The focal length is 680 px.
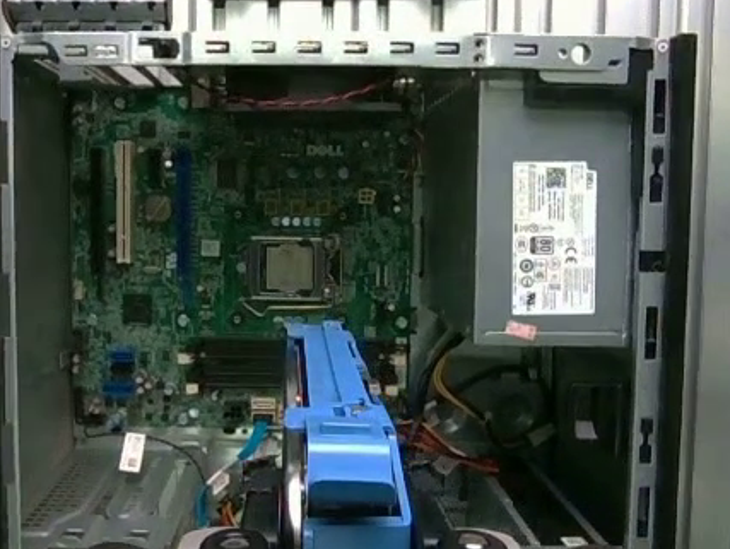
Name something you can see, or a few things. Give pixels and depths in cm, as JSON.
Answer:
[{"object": "disk", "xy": [346, 503], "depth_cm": 13.3}]

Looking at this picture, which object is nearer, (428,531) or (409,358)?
(428,531)

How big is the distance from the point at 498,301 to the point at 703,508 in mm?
319

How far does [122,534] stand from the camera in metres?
0.36

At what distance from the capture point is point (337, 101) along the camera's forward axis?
0.33m

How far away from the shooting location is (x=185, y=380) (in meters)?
0.48

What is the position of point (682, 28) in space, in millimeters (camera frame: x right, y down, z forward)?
(233, -181, 510)

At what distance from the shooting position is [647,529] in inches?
14.37

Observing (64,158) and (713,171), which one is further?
(713,171)

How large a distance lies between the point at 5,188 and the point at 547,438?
399 mm

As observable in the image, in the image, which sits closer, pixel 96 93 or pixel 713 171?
pixel 96 93

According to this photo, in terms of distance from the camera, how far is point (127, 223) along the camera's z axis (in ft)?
1.49

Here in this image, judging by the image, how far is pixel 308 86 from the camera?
330 millimetres

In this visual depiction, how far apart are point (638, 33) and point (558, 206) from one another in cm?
23.4

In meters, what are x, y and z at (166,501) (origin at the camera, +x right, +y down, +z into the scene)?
(-0.121, 0.139, 0.409)

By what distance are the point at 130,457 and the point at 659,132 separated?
360 millimetres

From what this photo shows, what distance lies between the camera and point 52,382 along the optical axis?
1.438 ft

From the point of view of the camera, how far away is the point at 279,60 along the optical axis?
31.4 cm
